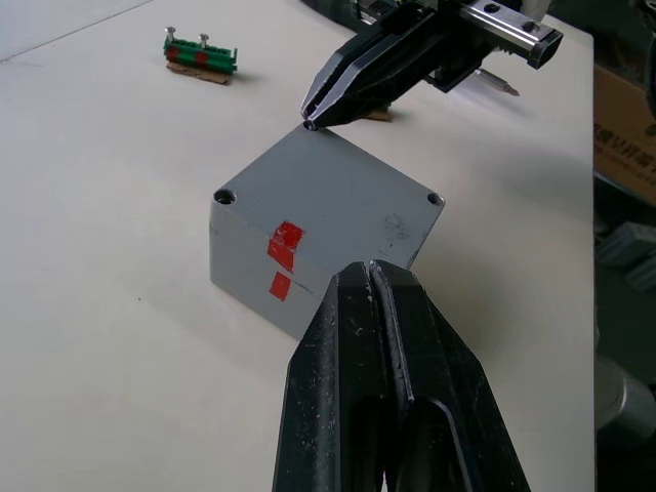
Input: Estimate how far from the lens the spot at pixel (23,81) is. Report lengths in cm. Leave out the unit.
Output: 24.1
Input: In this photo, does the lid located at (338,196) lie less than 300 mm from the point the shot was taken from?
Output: Yes.
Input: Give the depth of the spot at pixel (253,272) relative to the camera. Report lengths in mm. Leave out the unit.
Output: 168
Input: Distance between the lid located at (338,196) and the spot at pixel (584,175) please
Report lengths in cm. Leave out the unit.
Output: 27.7
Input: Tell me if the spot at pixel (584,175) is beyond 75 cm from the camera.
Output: No.
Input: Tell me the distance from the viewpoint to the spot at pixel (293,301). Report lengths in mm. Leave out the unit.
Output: 166
